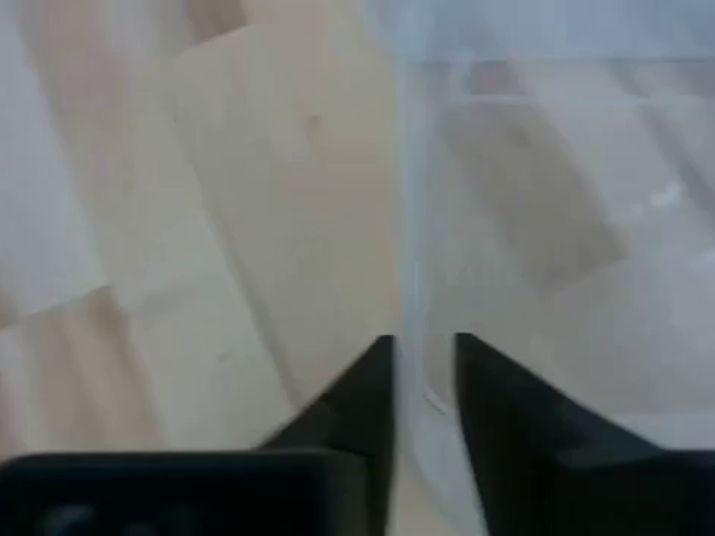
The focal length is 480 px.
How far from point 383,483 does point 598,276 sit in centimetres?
13.5

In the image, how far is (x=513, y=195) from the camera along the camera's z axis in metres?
0.18

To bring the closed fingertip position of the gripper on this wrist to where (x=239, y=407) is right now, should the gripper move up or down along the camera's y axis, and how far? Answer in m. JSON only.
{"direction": "down", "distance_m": 0.028}

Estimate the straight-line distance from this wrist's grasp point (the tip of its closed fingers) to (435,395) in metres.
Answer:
0.06

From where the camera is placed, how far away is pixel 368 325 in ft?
0.56

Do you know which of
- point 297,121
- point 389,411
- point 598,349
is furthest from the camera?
point 297,121

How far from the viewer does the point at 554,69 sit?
7.55 inches

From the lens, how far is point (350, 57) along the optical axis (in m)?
0.20

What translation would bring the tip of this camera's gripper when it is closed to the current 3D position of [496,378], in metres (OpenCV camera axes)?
(0.008, -0.002, -0.029)

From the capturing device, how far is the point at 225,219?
183 millimetres

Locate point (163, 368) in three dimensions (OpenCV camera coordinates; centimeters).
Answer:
(-6.8, 3.5, 17.1)

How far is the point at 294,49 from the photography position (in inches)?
7.80

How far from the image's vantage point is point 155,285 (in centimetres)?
17.8

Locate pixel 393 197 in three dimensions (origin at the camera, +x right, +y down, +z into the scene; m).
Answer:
(0.014, -0.027, 0.182)

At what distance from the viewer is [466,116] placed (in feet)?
0.62

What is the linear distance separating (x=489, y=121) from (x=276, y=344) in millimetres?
118

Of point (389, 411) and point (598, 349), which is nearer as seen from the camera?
point (389, 411)

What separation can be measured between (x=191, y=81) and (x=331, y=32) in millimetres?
60

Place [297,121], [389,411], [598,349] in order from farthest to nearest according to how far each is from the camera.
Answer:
[297,121] > [598,349] > [389,411]

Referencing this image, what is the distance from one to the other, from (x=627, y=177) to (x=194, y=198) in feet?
0.54

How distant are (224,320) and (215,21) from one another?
125 millimetres

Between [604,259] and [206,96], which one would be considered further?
[206,96]

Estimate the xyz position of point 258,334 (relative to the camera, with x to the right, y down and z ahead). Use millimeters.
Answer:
(-35, 24, 173)

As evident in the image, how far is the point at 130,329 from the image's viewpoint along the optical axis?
17.5cm

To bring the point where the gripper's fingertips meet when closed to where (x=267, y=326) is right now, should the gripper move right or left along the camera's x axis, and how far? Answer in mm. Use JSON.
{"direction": "left", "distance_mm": 47}
